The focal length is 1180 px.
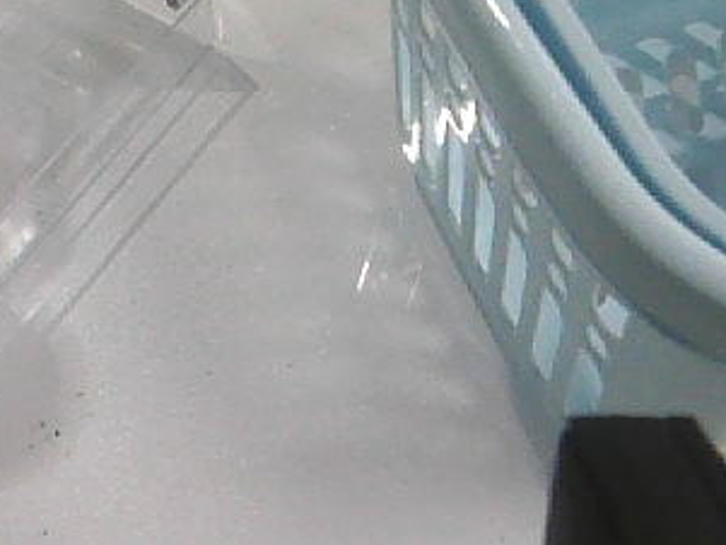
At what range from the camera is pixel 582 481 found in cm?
10.4

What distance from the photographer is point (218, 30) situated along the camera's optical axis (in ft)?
1.496

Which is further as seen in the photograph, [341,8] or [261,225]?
[341,8]

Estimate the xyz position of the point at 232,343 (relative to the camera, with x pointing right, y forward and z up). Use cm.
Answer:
(-4.3, 39.3, -2.4)

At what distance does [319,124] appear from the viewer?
0.436 m

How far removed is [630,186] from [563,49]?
1.24 inches

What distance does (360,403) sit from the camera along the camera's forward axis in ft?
1.262

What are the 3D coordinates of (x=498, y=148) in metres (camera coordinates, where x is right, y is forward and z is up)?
(0.035, 0.306, 0.032)

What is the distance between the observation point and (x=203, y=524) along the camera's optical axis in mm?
365

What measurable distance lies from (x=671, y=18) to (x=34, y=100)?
24.1 centimetres

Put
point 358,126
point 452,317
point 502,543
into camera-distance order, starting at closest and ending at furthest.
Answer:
1. point 502,543
2. point 452,317
3. point 358,126

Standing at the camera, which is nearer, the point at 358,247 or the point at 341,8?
the point at 358,247

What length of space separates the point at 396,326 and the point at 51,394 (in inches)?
4.56

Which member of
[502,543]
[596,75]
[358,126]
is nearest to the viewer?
[596,75]

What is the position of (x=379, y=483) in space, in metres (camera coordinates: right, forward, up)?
(0.005, 0.373, -0.065)

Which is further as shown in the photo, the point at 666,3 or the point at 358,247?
the point at 666,3

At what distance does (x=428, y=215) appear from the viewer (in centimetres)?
41.8

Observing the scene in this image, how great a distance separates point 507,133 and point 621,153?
24 mm

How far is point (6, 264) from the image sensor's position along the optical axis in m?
0.404

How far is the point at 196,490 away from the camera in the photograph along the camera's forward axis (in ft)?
1.213

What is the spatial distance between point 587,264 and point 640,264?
0.015 metres

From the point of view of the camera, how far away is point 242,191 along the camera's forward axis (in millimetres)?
421

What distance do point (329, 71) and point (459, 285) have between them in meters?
0.102
